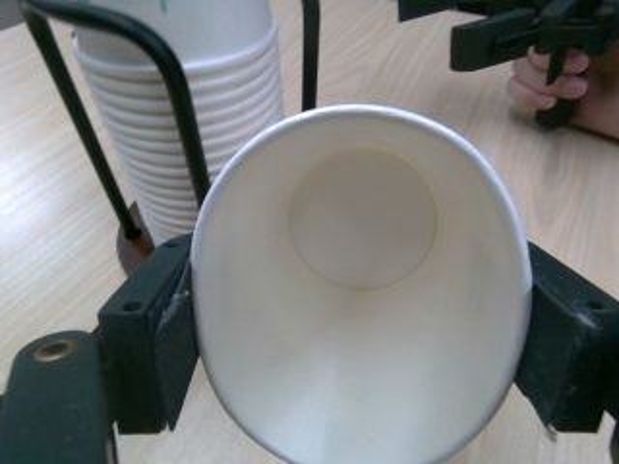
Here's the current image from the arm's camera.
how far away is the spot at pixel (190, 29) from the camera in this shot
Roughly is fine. about 12 cm
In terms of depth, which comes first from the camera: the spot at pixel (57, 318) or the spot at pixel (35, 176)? the spot at pixel (57, 318)
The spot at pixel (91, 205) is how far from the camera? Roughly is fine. about 24 cm
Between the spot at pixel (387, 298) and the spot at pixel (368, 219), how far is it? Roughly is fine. about 2 cm
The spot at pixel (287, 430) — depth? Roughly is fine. about 8 cm
